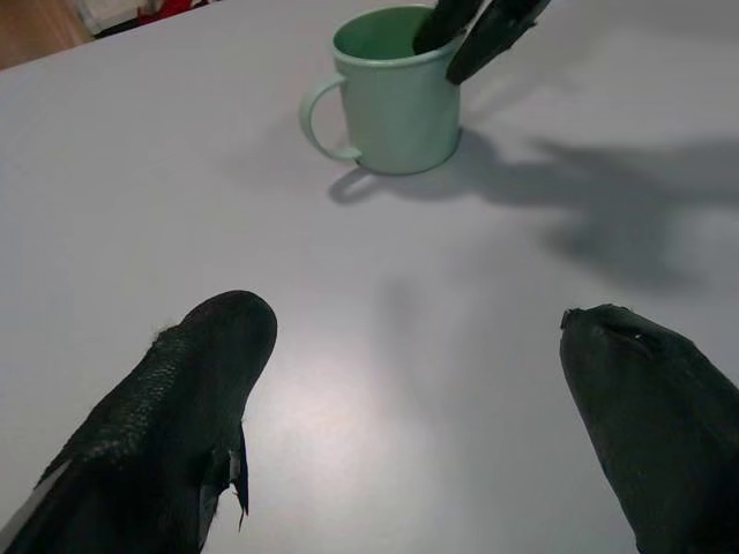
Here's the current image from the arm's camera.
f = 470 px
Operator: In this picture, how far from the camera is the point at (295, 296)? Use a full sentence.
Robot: Looking through the camera, the point at (295, 296) is about 25.7 cm away.
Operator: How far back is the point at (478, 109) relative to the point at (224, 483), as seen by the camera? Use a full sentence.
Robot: Along the optical axis, the point at (478, 109) lies beyond the point at (224, 483) by 26.1 cm.
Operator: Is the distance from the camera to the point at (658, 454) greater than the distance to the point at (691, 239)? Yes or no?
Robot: No.
